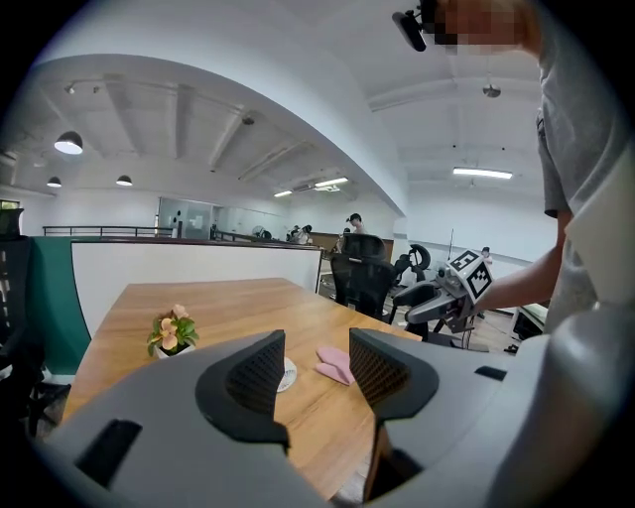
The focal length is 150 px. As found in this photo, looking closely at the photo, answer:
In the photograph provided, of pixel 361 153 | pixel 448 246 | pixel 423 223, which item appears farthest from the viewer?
pixel 423 223

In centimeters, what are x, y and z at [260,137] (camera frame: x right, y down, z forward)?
(-144.6, -307.0, 311.4)

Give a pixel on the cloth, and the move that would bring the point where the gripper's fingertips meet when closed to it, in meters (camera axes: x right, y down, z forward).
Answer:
[334,363], offset (0.039, 0.226, 0.228)

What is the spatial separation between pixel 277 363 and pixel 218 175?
21.654 ft

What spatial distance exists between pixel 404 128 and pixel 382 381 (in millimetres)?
3649

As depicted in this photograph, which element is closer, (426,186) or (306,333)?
(306,333)

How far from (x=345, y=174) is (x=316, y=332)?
4584 mm

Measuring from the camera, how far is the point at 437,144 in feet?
7.104

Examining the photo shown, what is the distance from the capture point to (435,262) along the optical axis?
337.9cm

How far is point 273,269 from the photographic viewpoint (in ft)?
3.671

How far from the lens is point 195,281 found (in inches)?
28.54

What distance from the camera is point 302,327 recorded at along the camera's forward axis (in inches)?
20.38

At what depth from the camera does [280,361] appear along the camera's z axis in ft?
0.321

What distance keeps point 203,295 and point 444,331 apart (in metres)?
3.073

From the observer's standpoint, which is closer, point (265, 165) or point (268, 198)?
point (265, 165)

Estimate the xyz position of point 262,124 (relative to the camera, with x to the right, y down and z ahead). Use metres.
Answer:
(-1.232, -3.006, 2.632)

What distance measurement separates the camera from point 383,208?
4.302 meters

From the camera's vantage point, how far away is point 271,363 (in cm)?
8.9
